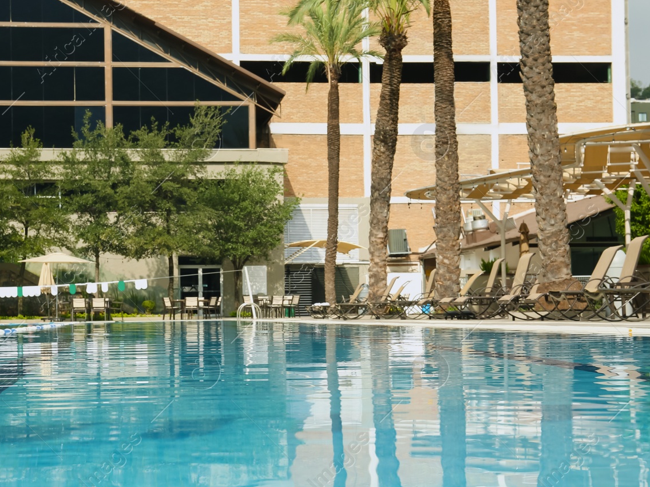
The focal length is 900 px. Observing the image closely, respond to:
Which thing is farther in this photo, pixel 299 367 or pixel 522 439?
pixel 299 367

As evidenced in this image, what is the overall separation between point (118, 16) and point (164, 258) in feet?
32.6

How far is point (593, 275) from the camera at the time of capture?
16121 millimetres

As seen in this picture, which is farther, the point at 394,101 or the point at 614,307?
the point at 394,101

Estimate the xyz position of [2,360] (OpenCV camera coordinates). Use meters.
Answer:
(-3.57, 1.29, 9.88)

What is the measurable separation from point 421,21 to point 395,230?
10851mm

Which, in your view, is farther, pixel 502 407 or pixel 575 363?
pixel 575 363

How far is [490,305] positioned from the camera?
19.3 m

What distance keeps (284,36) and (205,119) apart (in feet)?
15.1

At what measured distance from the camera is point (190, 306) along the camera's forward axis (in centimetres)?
3329

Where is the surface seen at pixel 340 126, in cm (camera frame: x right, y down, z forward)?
(76, -569, 4351)

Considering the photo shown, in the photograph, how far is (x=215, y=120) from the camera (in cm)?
3563

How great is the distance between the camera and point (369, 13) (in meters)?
39.8

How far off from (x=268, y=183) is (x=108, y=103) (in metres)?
7.17

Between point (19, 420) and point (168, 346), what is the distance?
7771 mm

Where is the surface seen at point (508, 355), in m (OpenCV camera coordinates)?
(1.84, 1.12, 9.00)

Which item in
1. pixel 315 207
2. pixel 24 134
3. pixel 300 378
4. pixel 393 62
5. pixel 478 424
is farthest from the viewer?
pixel 315 207

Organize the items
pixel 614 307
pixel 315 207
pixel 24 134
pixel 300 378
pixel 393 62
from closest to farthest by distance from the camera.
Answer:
1. pixel 300 378
2. pixel 614 307
3. pixel 393 62
4. pixel 24 134
5. pixel 315 207

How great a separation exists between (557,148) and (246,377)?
34.4ft

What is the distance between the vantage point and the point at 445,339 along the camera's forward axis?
41.4ft

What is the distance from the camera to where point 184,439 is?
4.30 metres

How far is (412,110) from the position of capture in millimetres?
43742

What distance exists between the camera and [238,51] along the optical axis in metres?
42.7
